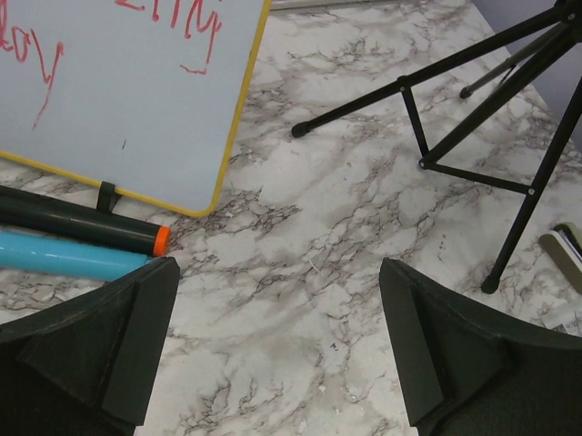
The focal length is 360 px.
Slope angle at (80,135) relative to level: 53 degrees
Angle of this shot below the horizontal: 64 degrees
